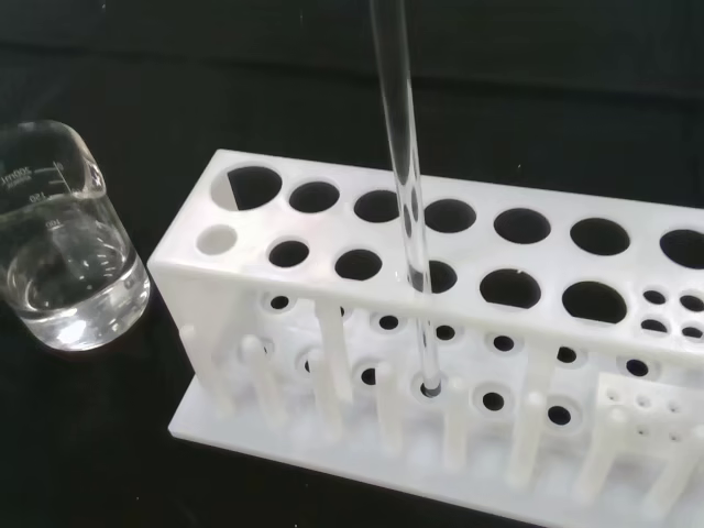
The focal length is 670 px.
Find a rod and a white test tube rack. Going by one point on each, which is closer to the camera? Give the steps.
Rod: pixel (407, 173), depth: about 20.1 cm
White test tube rack: pixel (563, 422), depth: about 29.5 cm
Depths: 20.1 < 29.5
Closer to the camera: rod
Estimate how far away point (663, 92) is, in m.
0.445
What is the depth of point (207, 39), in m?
0.539
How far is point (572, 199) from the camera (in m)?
0.267
